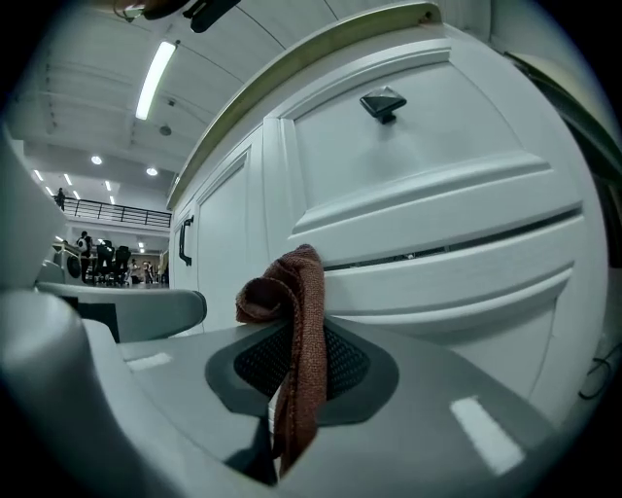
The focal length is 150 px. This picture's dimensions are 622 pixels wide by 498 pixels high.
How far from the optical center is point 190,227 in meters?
0.32

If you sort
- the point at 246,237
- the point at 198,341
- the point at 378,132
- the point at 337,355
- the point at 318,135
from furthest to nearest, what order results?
the point at 246,237
the point at 318,135
the point at 378,132
the point at 337,355
the point at 198,341

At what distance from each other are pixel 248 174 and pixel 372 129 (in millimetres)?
166

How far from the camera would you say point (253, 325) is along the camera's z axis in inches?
3.16

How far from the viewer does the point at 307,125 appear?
5.40 inches

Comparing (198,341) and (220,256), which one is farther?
(220,256)

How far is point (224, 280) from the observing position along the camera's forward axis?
204 millimetres

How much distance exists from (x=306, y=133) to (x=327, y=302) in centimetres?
16.7

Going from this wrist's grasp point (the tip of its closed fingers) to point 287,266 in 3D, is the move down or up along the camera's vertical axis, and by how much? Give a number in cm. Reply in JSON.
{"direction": "up", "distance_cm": 3.8}

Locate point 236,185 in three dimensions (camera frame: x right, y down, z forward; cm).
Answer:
(-11.8, -9.4, 20.9)

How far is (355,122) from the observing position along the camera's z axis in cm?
10.9

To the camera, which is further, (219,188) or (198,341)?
(219,188)

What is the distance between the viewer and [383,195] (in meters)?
0.09

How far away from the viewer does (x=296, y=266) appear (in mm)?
102

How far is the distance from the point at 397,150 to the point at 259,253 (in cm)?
16.3

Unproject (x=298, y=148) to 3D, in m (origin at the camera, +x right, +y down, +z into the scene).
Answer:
(-0.013, -0.102, 0.139)

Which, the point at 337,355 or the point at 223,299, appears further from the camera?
the point at 223,299

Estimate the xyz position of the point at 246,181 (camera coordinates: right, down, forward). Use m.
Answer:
(-0.091, -0.089, 0.188)

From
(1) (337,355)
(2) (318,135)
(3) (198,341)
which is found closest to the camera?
(3) (198,341)

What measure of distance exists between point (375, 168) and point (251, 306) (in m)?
0.13

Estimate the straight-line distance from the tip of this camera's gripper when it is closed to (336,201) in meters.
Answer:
0.09

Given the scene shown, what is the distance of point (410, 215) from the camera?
0.269 ft

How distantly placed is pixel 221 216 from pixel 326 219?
20.3 cm

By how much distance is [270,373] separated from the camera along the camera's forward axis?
0.07 meters

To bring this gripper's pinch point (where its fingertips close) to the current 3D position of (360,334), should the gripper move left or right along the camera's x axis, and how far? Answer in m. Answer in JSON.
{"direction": "right", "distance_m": 0.034}

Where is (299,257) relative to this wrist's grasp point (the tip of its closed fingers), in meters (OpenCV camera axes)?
(-0.001, -0.044, 0.001)

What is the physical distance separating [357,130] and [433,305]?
14.8 cm
